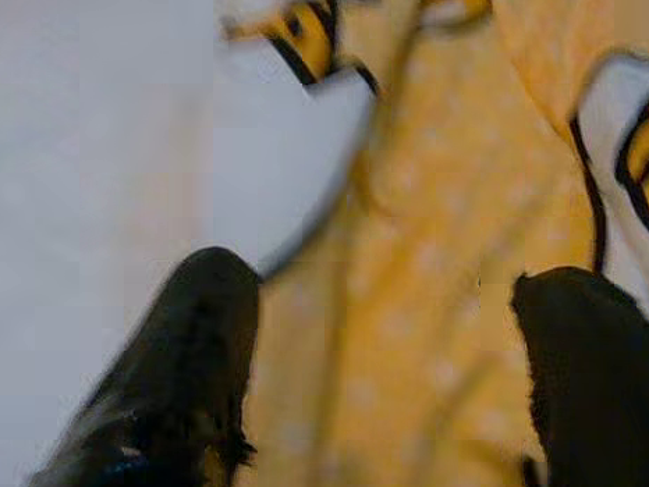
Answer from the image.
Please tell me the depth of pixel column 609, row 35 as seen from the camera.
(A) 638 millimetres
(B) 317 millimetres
(B)
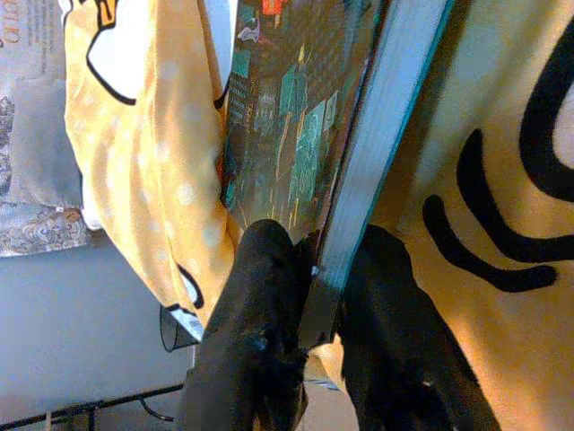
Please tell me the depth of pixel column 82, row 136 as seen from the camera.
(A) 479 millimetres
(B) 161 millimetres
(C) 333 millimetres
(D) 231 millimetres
(C)
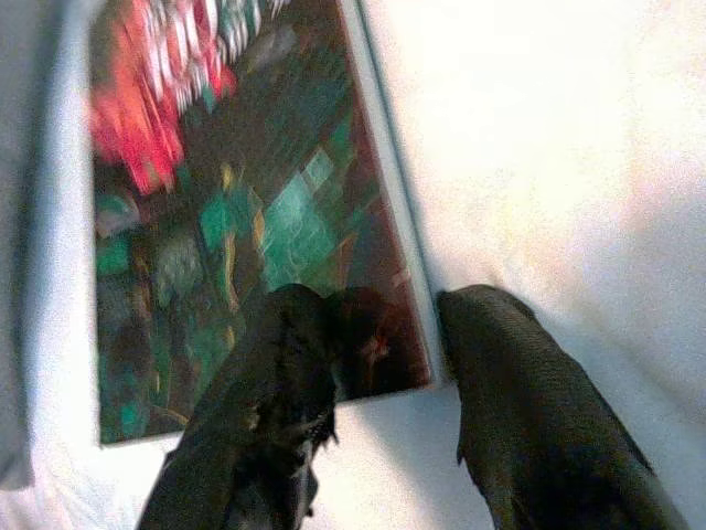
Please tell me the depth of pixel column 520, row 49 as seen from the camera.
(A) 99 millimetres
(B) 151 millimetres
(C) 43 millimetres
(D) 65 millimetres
(A)
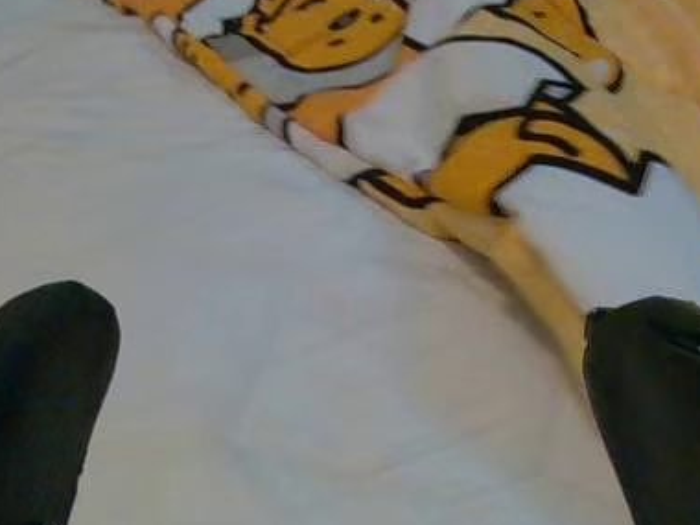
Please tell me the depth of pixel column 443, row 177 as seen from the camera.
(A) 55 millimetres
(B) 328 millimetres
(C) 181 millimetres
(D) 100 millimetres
(B)
